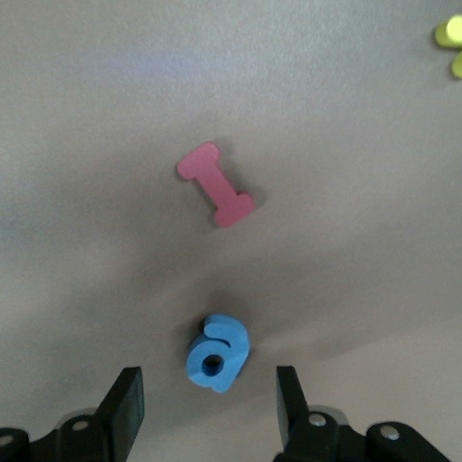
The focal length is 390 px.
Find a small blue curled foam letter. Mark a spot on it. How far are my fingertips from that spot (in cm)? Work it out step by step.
Where the fingertips would meet: pixel (209, 383), depth ≈ 16.4 cm
Small blue curled foam letter: pixel (217, 355), depth ≈ 17.2 cm
Forward = object depth - fingertip depth = 17.2 - 16.4 = 0.8 cm
Right of the fingertips ≈ 0.3 cm
Down from the fingertips ≈ -1.0 cm
Total distance = √(forward² + right² + down²) = √(0.8² + 0.3² + (-1.0)²) = 1.3 cm
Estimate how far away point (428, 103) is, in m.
0.146
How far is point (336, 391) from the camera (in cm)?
18.3
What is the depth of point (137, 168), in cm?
14.9
